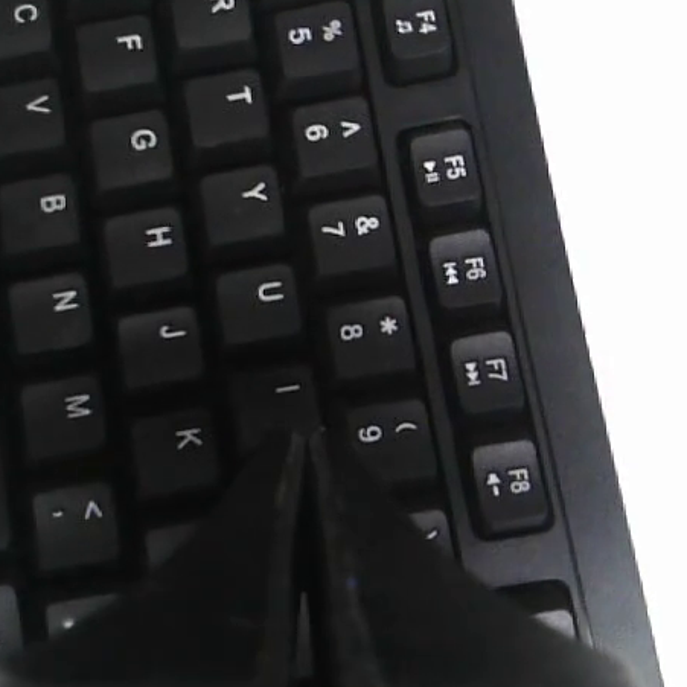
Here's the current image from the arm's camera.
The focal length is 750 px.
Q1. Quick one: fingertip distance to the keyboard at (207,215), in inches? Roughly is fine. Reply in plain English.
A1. The fingertips are 2 inches from the keyboard at (207,215).

